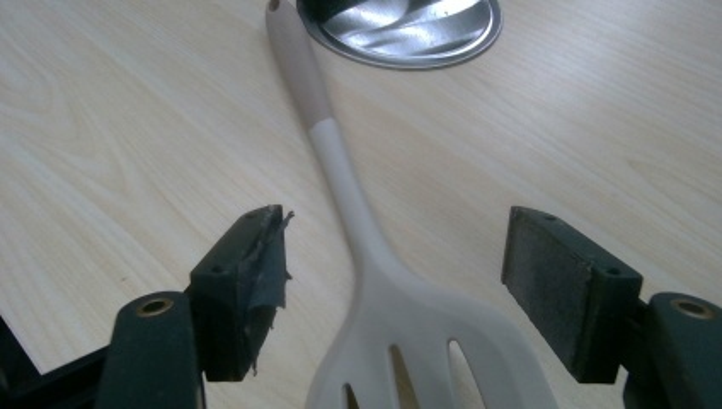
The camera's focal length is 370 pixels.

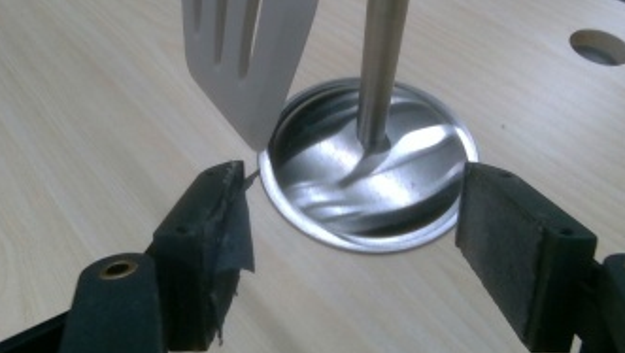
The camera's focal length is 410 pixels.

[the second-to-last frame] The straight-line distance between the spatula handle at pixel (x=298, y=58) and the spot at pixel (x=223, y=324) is 19.2cm.
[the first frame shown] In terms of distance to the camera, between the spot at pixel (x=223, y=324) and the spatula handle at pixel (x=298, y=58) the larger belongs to the spatula handle at pixel (x=298, y=58).
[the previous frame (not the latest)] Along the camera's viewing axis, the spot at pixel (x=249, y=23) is 24.7cm out.
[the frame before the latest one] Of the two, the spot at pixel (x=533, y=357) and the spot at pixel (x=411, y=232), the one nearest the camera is the spot at pixel (x=533, y=357).
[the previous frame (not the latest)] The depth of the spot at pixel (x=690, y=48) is 26.1cm.
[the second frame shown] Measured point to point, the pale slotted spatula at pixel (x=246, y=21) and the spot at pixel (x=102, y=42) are 26.7cm apart.
